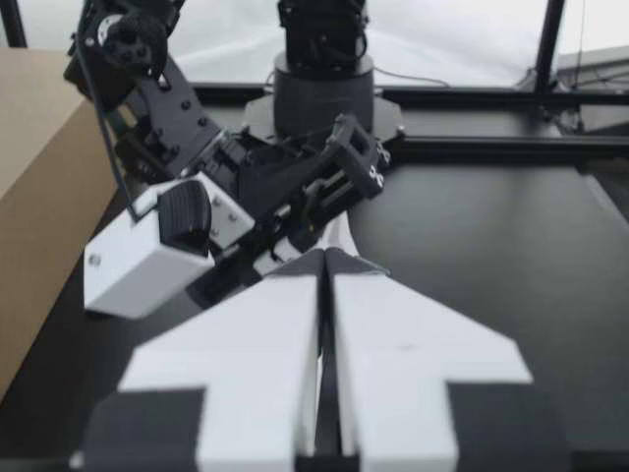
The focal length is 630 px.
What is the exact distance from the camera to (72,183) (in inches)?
21.87

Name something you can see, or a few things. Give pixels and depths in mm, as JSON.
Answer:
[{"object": "cardboard box", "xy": [39, 147], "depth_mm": 495}]

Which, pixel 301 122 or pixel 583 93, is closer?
pixel 301 122

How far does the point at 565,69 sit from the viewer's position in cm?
105.2

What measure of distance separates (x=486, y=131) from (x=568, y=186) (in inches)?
6.03

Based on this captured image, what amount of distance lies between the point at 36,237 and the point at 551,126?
2.104 ft

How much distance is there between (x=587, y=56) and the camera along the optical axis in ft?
3.558

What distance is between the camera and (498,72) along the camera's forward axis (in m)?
0.995

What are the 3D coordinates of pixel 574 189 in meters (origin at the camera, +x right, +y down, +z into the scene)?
(0.267, -0.048, 0.695)

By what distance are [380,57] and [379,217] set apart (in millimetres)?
481

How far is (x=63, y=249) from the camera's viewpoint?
54.2cm

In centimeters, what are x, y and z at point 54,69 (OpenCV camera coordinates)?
(-28.2, -16.5, 63.2)

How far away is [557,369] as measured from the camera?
0.474 m

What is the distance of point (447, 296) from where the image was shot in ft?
1.780

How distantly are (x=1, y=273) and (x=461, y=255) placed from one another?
15.15 inches

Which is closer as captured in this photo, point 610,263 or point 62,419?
point 62,419

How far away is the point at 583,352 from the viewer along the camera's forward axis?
19.26 inches

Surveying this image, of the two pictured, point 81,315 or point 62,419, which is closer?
point 62,419
